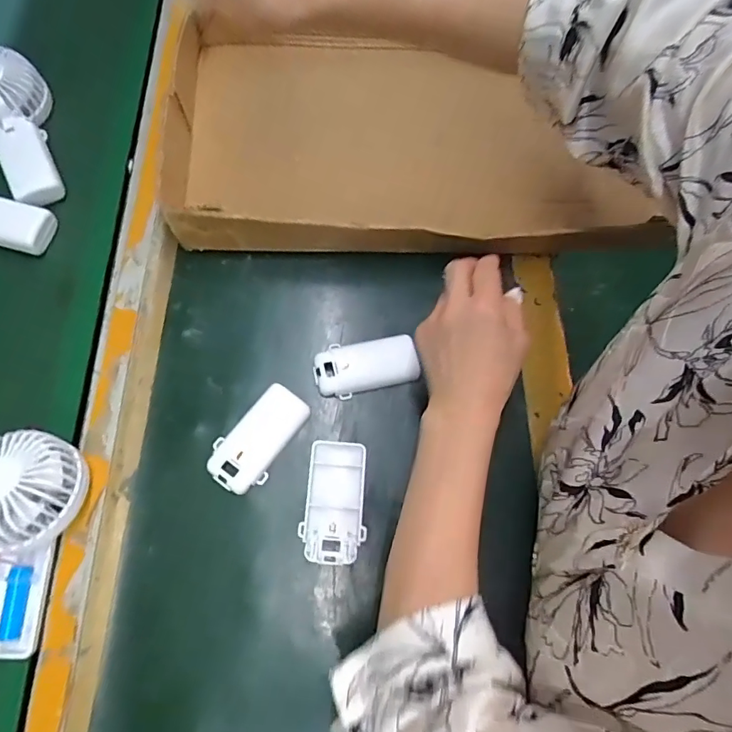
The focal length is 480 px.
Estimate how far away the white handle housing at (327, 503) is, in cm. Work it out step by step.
Endpoints: (338, 441), (328, 565)
Physical span ≈ 10.1 cm
Apparent span = √((338 − 328)² + (565 − 441)²) = 124 px
Depth = focal length × physical span / apparent span = 480 × 10.1 / 124 = 39.1 cm
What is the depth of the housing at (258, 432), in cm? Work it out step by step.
Endpoints: (292, 392), (221, 486)
Physical span ≈ 9.8 cm
Apparent span = √((292 − 221)² + (486 − 392)²) = 118 px
Depth = focal length × physical span / apparent span = 480 × 9.8 / 118 = 39.9 cm
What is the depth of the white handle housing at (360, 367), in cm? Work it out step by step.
Endpoints: (314, 378), (416, 353)
Physical span ≈ 9.5 cm
Apparent span = √((416 − 314)² + (378 − 353)²) = 105 px
Depth = focal length × physical span / apparent span = 480 × 9.5 / 105 = 43.4 cm
